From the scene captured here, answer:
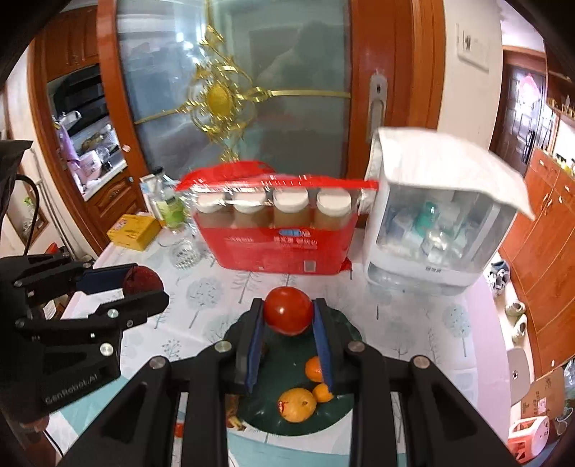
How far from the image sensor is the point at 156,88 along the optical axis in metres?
0.39

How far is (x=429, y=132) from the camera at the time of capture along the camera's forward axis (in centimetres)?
24.7

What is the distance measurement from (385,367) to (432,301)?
427mm

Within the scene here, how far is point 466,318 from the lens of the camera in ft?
1.12

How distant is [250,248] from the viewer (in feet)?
1.32

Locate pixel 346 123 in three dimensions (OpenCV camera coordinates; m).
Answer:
(0.127, -0.270, 0.416)

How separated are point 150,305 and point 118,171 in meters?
1.62

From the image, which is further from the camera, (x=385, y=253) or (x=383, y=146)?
(x=385, y=253)

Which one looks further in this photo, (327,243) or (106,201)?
(106,201)

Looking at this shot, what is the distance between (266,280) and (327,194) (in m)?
0.22

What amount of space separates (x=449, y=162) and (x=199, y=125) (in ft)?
1.79

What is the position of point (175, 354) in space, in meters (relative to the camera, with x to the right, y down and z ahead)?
(-0.214, 0.203, 0.340)

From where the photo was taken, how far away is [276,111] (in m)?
0.42

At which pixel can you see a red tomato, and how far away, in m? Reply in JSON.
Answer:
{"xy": [288, 310], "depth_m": 0.107}

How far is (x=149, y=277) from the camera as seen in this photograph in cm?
12.9

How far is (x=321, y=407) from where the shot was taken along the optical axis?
264mm

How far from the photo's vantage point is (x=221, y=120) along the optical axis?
45.1cm

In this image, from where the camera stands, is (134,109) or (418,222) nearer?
(418,222)
